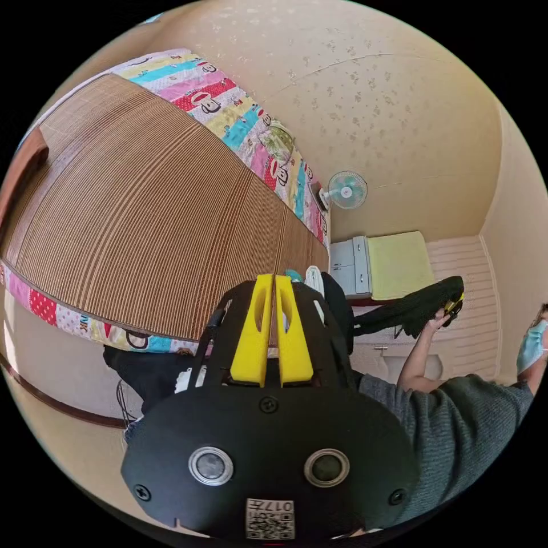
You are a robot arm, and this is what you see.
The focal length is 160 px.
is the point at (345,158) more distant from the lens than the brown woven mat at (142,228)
yes
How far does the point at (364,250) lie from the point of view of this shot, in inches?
83.9 inches
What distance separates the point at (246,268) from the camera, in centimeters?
62.4 centimeters
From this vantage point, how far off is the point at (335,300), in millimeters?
698 millimeters
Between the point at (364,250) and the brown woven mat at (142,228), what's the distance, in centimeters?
245.4 centimeters
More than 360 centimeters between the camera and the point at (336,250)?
no
